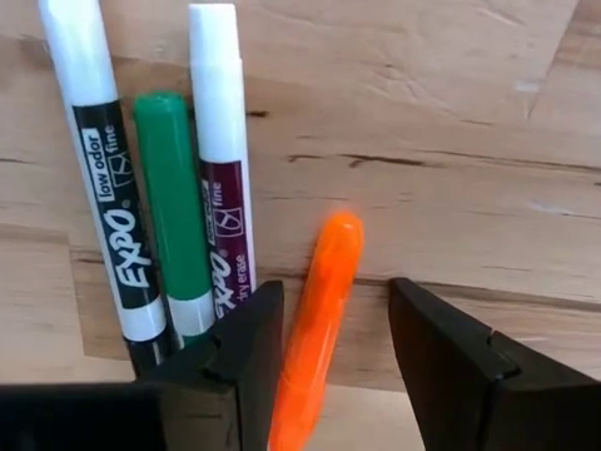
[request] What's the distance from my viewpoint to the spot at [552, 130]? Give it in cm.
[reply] The spot at [552, 130] sits about 8.5 cm away.
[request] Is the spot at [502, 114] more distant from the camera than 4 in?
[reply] No.
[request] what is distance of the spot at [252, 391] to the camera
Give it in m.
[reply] Around 0.069 m.
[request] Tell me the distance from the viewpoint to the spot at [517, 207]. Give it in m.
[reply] The depth is 0.094 m.
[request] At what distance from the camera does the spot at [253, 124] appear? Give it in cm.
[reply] Approximately 8.3 cm.
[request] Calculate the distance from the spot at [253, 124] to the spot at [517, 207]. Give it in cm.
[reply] They're about 6.3 cm apart.
